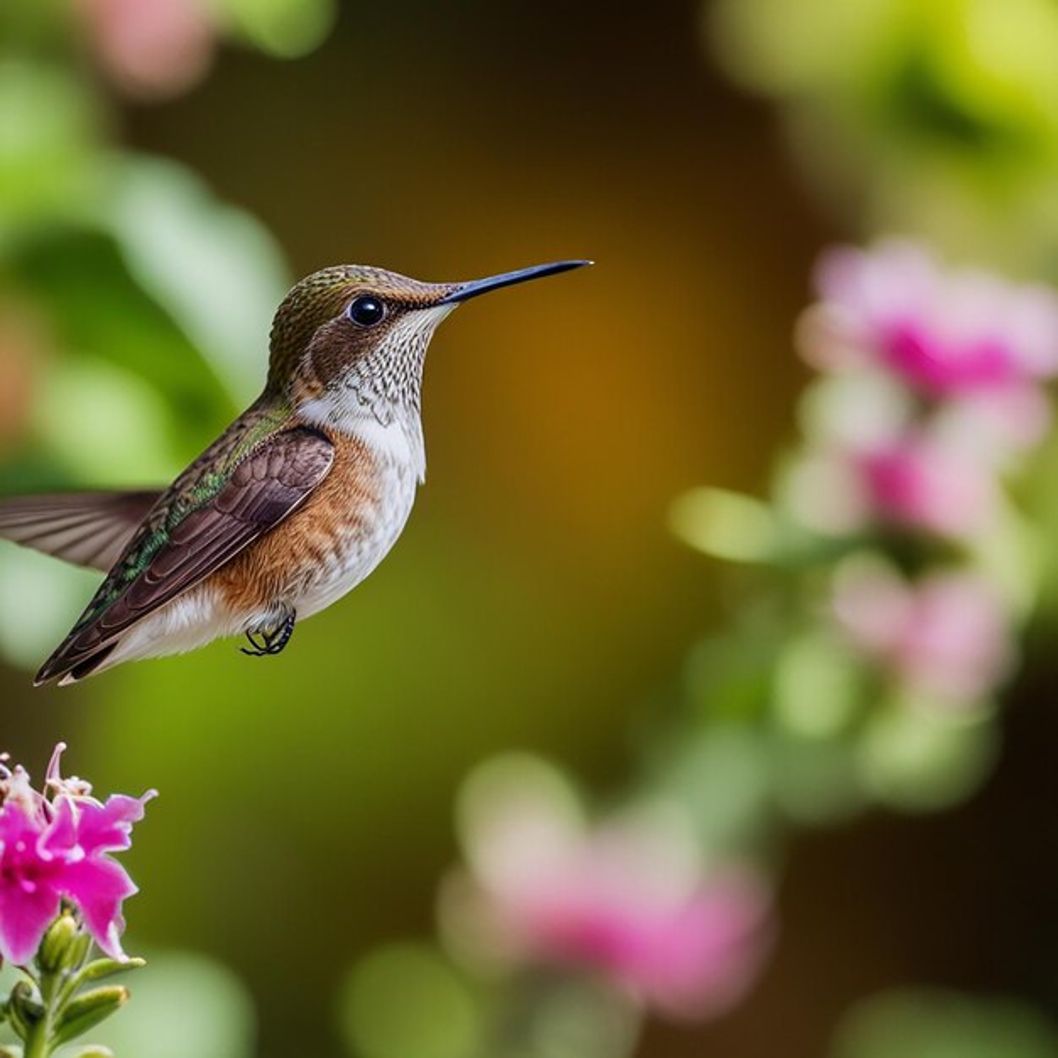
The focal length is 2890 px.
Q: Along the viewing direction, how far away is the pink flower located at (607,901)? Tell me briefly.
A: Roughly 16.8 inches.
Q: Work out which of the surface at (778,798) and the surface at (164,578) is closer to the camera. Tell me briefly.
A: I'd say the surface at (164,578).
Q: How far apart are the surface at (783,659) and the pink flower located at (607,901) in real space, point to point? Tell me briefly.
A: About 2.5 inches.
Q: What's the spatial distance between the surface at (778,798) and the surface at (164,578)? Tell me briefly.
A: About 11.6 inches, straight-line.
Q: Is the surface at (974,367) nearer to the camera than the surface at (783,659), or the other way round? Tell me briefly.
A: The surface at (974,367) is in front.
